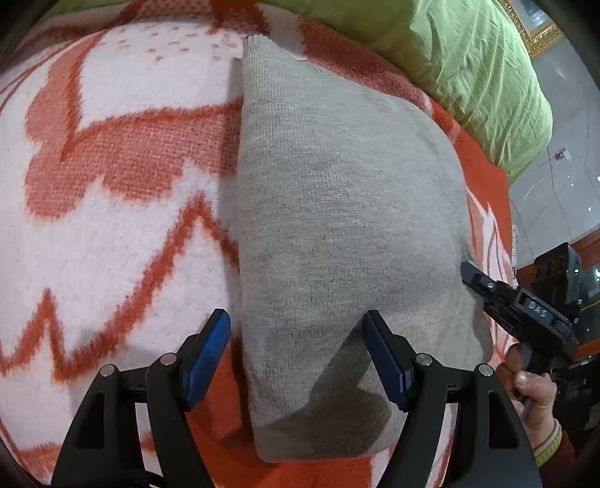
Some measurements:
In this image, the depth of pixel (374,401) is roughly 106 mm.
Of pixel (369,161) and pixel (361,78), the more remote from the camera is pixel (361,78).
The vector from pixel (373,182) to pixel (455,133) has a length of 328 mm.
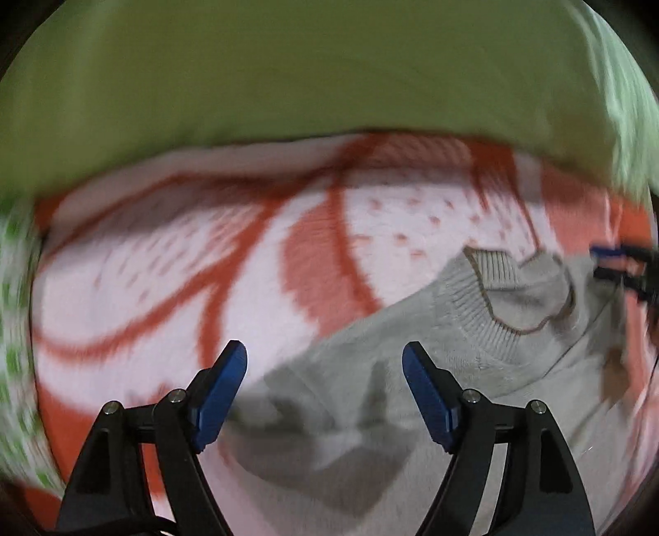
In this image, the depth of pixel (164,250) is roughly 187 mm.
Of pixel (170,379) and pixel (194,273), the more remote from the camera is pixel (194,273).
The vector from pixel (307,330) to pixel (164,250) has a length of 143 mm.
